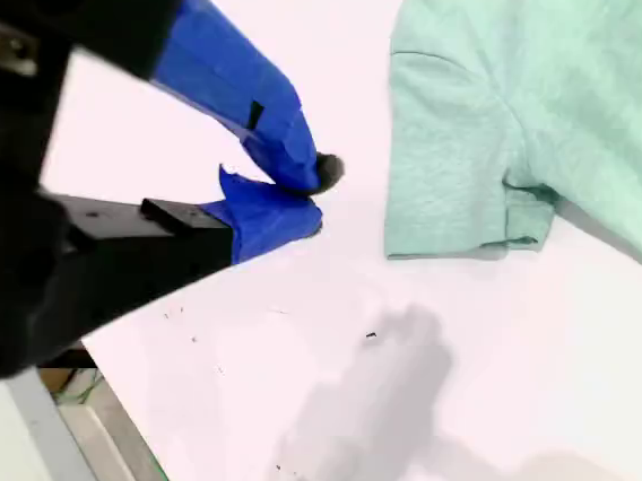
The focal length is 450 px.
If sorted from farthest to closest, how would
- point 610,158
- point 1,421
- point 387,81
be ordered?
1. point 1,421
2. point 387,81
3. point 610,158

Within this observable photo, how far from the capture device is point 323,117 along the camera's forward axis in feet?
0.779

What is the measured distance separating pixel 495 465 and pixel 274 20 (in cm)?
26.7

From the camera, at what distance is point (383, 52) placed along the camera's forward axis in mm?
221

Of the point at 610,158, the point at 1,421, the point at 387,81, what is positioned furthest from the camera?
the point at 1,421

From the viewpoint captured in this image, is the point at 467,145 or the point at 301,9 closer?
the point at 467,145

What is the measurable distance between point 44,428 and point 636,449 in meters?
0.415

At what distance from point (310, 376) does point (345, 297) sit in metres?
0.042

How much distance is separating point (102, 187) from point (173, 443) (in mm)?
215

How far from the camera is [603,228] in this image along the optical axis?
148 mm

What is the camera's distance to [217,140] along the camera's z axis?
286 millimetres

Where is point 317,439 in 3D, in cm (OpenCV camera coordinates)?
(-0.2, 9.2, 20.3)

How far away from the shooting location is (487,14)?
18.3cm

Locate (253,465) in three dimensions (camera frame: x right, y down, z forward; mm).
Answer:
(-34, 114, 224)

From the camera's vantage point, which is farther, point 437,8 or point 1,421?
point 1,421

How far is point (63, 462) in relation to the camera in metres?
0.354

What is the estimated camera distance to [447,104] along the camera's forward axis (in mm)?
193

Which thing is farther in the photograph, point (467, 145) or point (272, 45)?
point (272, 45)

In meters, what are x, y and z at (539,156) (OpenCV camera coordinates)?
(0.081, -0.031, 0.163)

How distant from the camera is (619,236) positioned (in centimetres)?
14.4

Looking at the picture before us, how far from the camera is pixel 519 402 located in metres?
0.154

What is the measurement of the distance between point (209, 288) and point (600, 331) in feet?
0.667

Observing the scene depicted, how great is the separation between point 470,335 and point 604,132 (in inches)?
3.39
